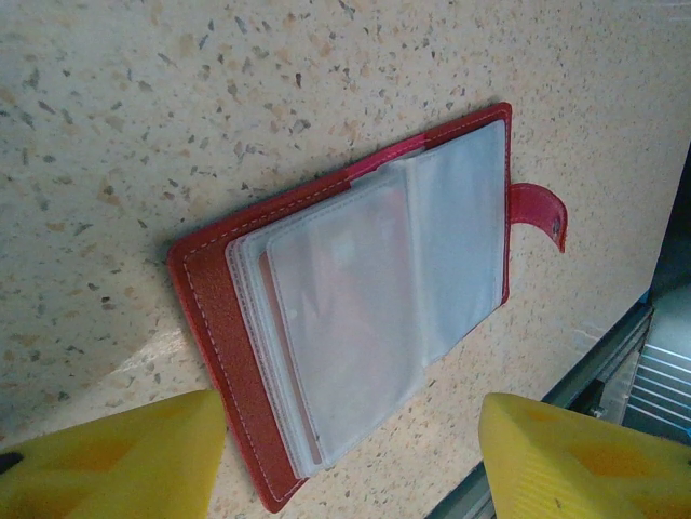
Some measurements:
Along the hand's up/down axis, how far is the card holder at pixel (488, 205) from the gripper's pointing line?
Up: 1.0cm.
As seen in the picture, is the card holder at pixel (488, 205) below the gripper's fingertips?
No.
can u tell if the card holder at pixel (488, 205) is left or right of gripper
Right.
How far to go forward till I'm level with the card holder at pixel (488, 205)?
10.8cm.
